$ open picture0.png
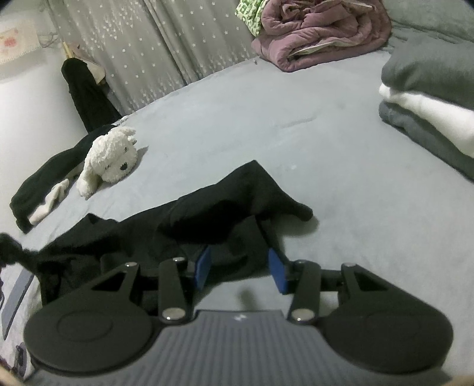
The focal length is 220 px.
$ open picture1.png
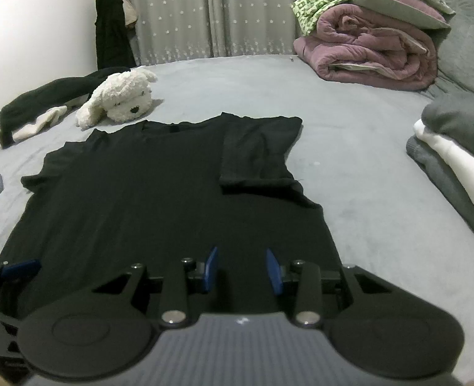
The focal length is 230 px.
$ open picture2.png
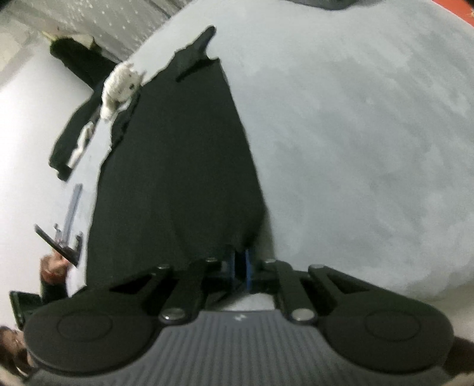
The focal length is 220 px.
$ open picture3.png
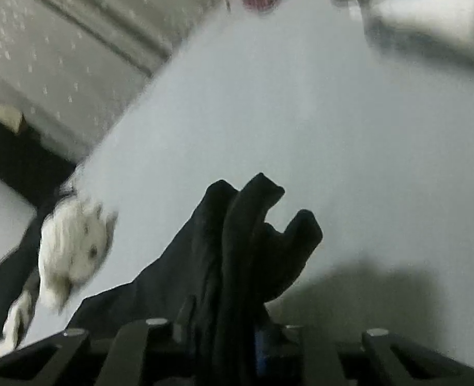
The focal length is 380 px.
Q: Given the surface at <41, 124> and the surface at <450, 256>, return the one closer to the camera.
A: surface at <450, 256>
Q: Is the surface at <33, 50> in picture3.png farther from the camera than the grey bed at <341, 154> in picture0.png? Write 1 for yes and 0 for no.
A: 1
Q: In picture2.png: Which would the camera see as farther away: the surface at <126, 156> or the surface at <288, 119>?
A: surface at <126, 156>
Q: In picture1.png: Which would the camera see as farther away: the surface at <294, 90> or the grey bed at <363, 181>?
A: surface at <294, 90>
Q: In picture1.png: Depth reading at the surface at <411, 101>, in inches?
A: 20.0
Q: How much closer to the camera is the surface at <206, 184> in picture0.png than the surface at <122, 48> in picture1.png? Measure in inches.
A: 61.1
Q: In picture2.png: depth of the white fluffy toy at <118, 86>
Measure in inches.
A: 24.5
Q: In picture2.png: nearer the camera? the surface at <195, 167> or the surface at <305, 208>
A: surface at <305, 208>
